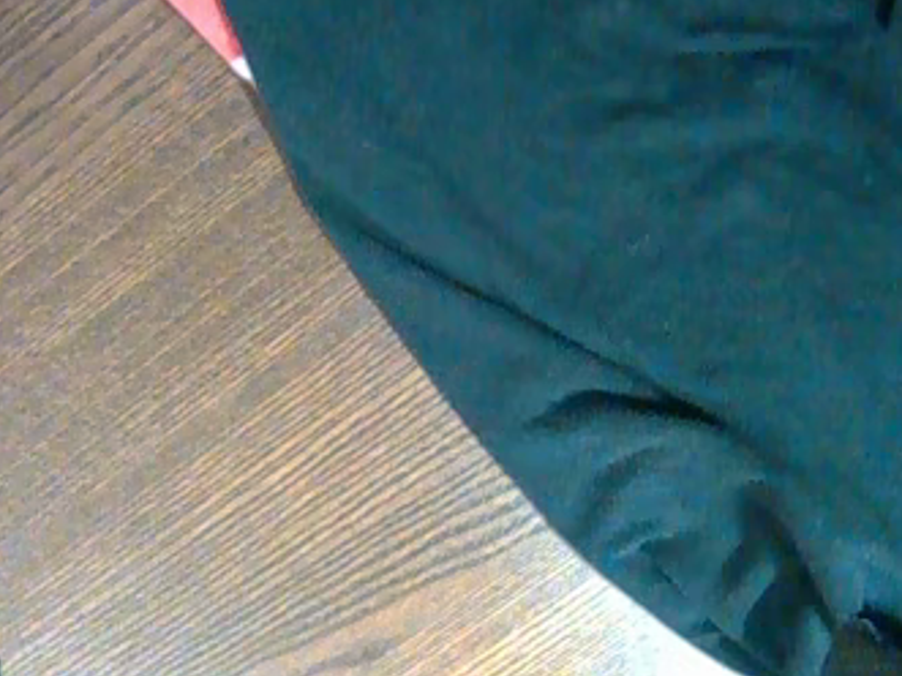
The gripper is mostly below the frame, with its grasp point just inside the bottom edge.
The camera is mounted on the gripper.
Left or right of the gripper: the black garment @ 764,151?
right
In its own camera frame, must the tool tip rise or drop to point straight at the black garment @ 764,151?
up
